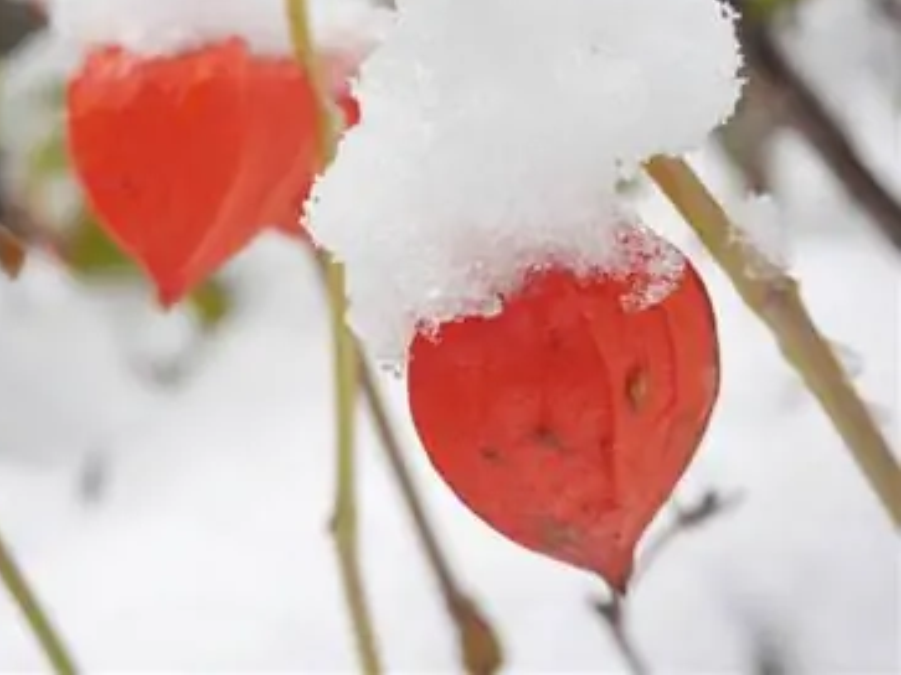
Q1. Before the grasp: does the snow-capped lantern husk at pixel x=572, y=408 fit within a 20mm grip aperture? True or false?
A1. False.

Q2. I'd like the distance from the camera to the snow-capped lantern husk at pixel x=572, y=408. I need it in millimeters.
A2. 476

